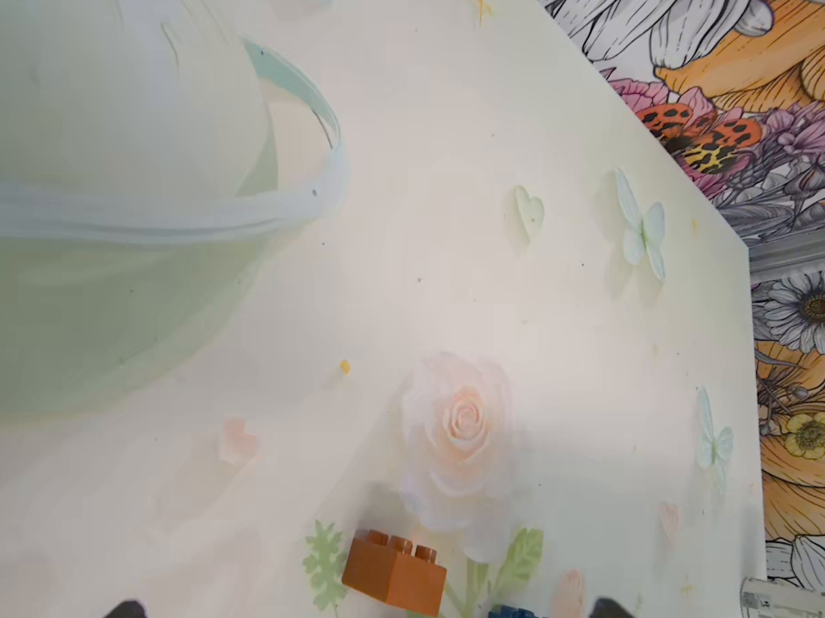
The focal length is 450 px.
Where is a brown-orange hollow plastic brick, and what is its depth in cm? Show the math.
Pixel: (392, 571)
Edge pixels: (347, 557), (444, 585)
Size in the image = sqrt((444 - 347)**2 + (585 - 557)**2) = 101 px
Physical size ~ 4.4 cm
Depth = focal length * physical size / size in the image = 450 * 4.4 / 101 = 19.6 cm
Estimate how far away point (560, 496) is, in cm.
31.3
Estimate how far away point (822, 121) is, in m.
0.46
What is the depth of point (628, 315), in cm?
40.8
